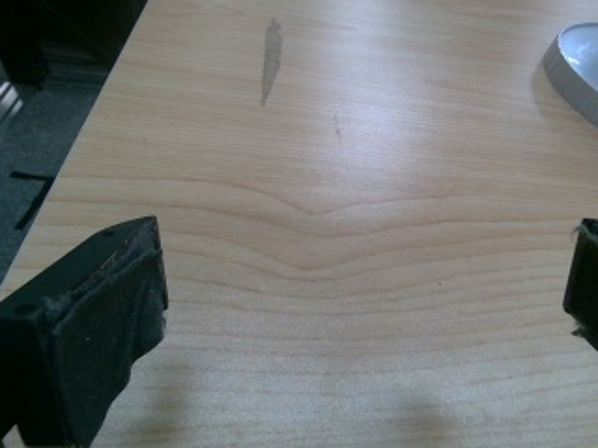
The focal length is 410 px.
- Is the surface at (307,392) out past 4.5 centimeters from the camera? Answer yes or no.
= Yes
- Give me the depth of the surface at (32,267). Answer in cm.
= 13
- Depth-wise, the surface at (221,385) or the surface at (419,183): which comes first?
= surface at (221,385)
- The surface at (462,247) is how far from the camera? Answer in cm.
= 15
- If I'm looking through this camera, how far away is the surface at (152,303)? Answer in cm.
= 9
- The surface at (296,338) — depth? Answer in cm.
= 12
